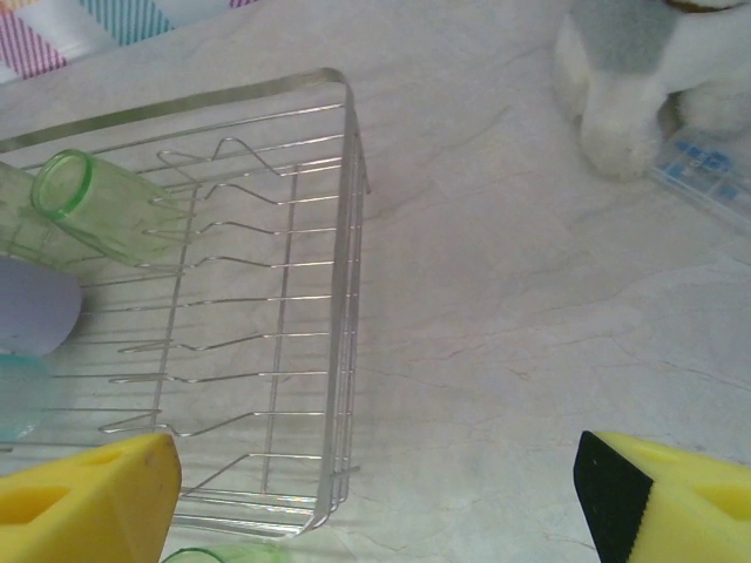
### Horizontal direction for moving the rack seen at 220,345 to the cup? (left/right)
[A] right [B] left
B

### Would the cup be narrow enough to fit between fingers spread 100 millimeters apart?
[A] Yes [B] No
A

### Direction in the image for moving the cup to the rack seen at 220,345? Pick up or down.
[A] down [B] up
A

